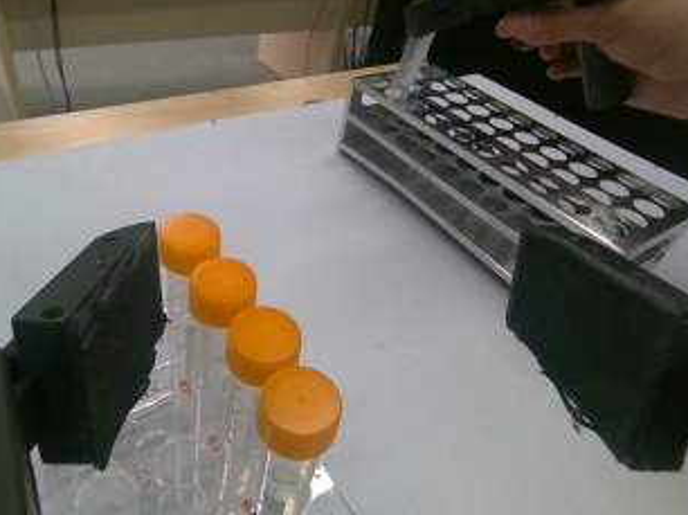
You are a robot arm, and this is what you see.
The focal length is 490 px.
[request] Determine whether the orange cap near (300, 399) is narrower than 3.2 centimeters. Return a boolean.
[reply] true
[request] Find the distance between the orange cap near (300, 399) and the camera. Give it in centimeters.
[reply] 11.9 centimeters
